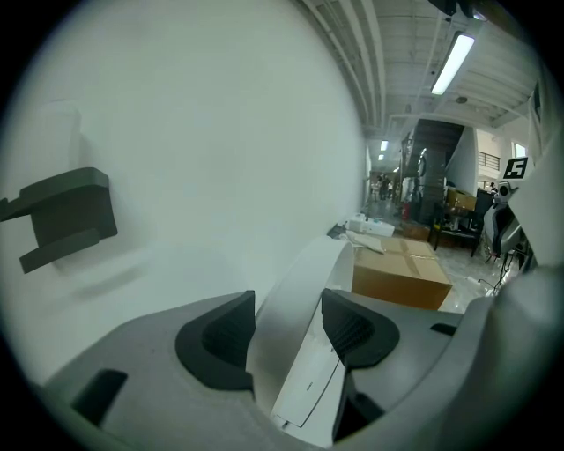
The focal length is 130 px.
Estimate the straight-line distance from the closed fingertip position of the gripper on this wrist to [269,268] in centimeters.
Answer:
38.7

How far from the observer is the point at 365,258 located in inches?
27.75

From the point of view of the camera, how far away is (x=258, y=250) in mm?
418

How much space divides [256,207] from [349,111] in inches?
73.10

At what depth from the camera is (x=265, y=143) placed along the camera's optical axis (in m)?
0.364

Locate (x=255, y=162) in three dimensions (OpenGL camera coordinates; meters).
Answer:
(-0.089, 0.181, -0.349)

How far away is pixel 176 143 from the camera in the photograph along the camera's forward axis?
18.4 cm

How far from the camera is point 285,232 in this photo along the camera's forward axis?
530 mm

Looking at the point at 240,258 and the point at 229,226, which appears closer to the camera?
the point at 229,226

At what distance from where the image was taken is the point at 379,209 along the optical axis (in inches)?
137.77

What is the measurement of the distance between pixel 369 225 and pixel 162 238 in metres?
2.206

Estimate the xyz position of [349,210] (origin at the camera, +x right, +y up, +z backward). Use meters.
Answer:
(0.832, 0.207, -1.671)

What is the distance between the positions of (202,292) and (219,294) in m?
0.054

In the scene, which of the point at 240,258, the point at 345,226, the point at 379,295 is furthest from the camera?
the point at 345,226

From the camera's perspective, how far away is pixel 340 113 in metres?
0.963

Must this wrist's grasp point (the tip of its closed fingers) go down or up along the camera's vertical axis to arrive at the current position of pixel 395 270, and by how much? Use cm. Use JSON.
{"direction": "down", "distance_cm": 17.6}

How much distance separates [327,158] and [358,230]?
2.457ft

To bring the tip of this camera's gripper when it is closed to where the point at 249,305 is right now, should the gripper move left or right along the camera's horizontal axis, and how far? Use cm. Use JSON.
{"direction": "left", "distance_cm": 3.2}

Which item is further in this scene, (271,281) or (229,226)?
(271,281)

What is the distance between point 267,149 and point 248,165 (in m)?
0.096

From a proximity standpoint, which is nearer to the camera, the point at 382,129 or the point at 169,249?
the point at 169,249

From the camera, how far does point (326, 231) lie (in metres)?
0.972

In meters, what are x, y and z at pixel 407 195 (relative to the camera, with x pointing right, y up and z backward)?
(3.357, 0.876, -2.907)

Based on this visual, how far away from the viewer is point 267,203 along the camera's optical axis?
41.8 cm

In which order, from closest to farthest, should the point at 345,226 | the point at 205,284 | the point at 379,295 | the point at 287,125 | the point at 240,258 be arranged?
1. the point at 205,284
2. the point at 240,258
3. the point at 287,125
4. the point at 379,295
5. the point at 345,226

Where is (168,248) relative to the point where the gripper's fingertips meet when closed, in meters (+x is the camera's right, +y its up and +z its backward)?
(-0.236, 0.010, -0.097)

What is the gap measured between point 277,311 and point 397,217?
3899mm
